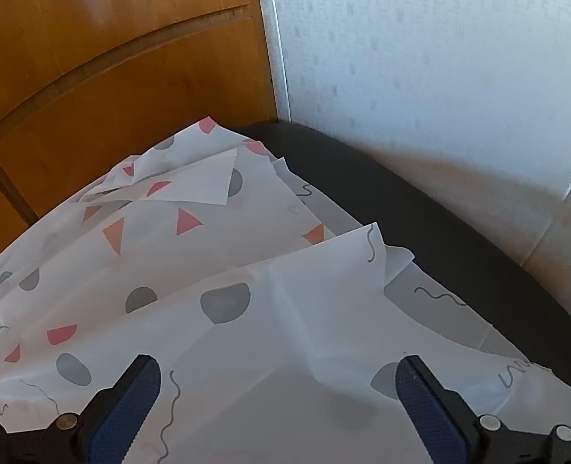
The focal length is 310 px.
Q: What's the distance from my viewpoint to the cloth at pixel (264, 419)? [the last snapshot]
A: The depth is 6.4 inches.
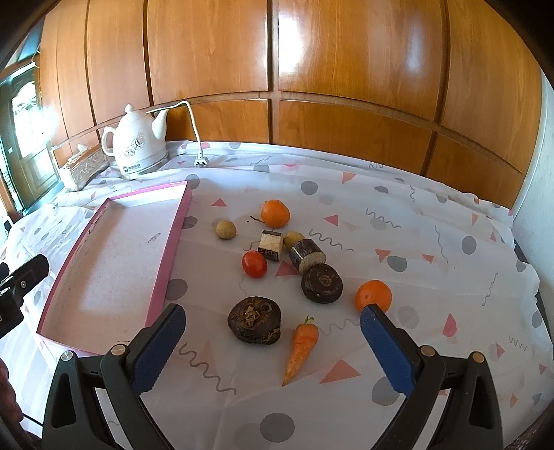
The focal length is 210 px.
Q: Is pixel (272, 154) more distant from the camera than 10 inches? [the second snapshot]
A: yes
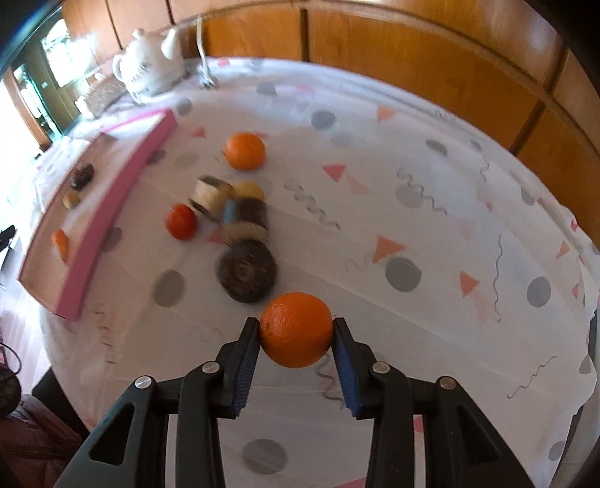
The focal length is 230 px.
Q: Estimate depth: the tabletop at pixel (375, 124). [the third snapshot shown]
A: Approximately 8.7 inches.
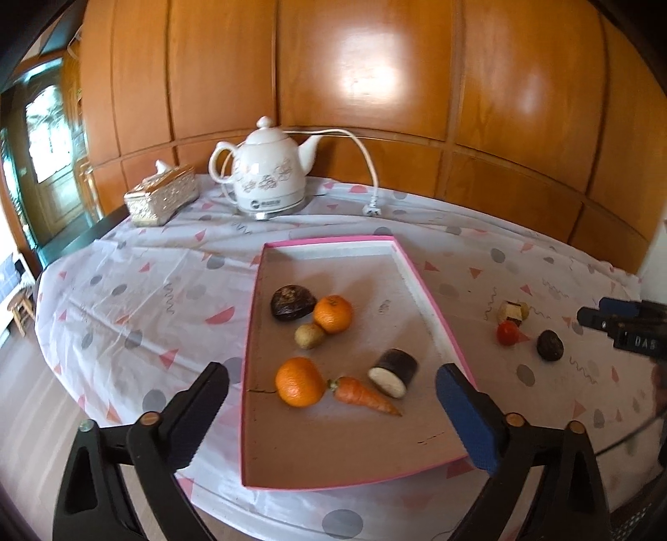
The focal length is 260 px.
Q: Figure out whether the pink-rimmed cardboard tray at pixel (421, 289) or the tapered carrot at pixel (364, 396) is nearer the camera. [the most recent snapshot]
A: The tapered carrot is closer.
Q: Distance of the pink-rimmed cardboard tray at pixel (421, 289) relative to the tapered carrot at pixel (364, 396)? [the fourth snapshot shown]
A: Estimated: 5.6 inches.
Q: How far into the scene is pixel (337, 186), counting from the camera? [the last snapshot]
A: Pixel (337, 186) sits about 20.9 inches away.
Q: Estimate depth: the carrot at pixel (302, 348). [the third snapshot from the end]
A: The camera is 6.5 inches from the carrot at pixel (302, 348).
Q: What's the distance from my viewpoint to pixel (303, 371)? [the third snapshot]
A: Around 5.6 inches.
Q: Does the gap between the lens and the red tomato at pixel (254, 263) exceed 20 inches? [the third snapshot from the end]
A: no
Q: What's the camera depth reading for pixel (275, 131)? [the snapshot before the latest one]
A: About 9.5 inches from the camera.
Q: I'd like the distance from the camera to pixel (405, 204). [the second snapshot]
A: I'd say 12.9 inches.
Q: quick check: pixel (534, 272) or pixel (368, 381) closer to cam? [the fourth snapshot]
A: That would be pixel (368, 381).
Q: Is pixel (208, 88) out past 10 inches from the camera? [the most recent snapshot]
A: yes
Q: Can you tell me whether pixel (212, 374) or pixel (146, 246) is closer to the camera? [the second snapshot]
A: Pixel (212, 374) sits closer.
